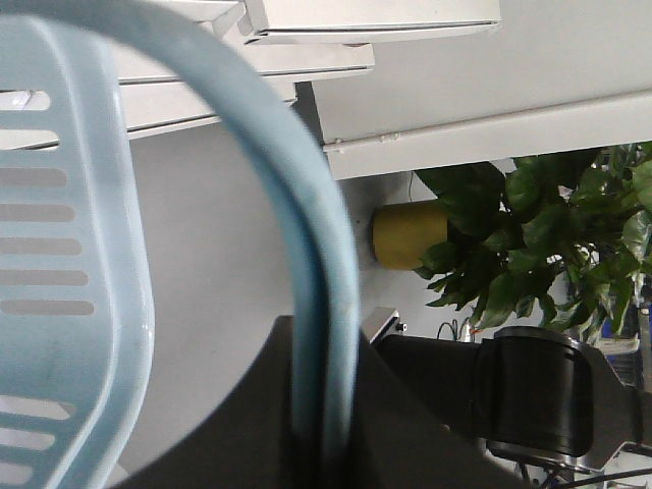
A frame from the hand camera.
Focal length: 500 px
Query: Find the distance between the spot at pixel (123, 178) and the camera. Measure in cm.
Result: 22.1
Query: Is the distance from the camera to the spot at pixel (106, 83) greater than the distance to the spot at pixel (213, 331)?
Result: No.
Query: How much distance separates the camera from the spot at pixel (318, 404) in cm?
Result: 8.2
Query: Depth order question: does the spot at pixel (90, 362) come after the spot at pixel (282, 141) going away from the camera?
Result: Yes.
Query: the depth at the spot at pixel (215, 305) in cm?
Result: 123.0
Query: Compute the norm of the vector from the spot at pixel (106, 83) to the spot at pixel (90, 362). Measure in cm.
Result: 13.1
